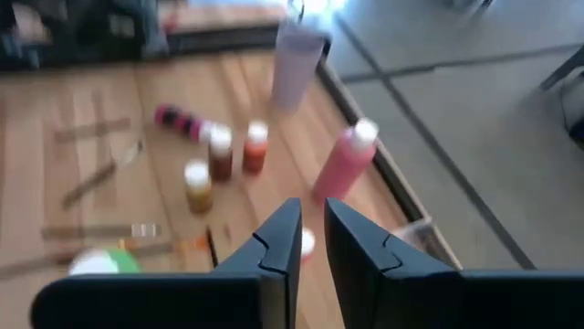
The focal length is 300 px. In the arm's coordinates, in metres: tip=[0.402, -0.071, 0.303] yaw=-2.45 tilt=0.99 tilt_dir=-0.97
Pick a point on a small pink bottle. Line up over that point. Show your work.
Small pink bottle: pixel (351, 154)
Spot straight below the gripper: (264, 324)
Offset right in the picture ≈ 0.090 m
Offset up in the picture ≈ 0.170 m
Picture right, in the arm's axes = (cos(yaw), sin(yaw)) = (cos(-2.45), sin(-2.45)) = (-0.770, -0.638)
Picture up, in the arm's axes = (-sin(yaw), cos(yaw)) = (0.638, -0.770)
Move = offset right × picture right + offset up × picture up = 0.090 × (-0.770, -0.638) + 0.170 × (0.638, -0.770) = (0.039, -0.188) m
Target = tip + move = (0.402, -0.071) + (0.039, -0.188) = (0.441, -0.259) m
Length of the move = √(0.039² + (-0.188)²) = 0.192 m
Lined up to begin with (within 0.02 m)? 0.192 ≥ 0.02, so no
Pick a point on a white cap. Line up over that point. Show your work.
White cap: pixel (366, 129)
Spot straight below the gripper: (264, 324)
Offset right in the picture ≈ 0.099 m
Offset up in the picture ≈ 0.184 m
Picture right, in the arm's axes = (cos(yaw), sin(yaw)) = (cos(-2.45), sin(-2.45)) = (-0.770, -0.638)
Picture up, in the arm's axes = (-sin(yaw), cos(yaw)) = (0.638, -0.770)
Move = offset right × picture right + offset up × picture up = 0.099 × (-0.770, -0.638) + 0.184 × (0.638, -0.770) = (0.041, -0.205) m
Target = tip + move = (0.402, -0.071) + (0.041, -0.205) = (0.443, -0.276) m
Length of the move = √(0.041² + (-0.205)²) = 0.209 m
Lined up to begin with (within 0.02 m)? 0.209 ≥ 0.02, so no
